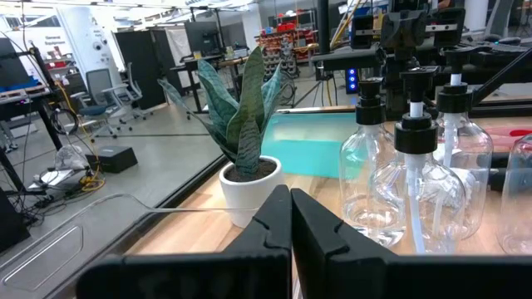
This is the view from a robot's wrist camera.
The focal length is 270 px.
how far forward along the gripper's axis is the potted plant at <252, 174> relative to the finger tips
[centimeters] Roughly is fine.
29 centimeters
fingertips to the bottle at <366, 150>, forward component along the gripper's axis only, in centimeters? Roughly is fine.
15 centimeters
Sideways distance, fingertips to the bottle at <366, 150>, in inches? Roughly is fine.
Right: 3 inches
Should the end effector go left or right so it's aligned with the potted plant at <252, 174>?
Left
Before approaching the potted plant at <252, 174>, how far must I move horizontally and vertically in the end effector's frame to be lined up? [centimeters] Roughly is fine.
Left: 4 centimeters, down: 12 centimeters
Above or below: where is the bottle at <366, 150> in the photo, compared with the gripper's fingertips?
Above
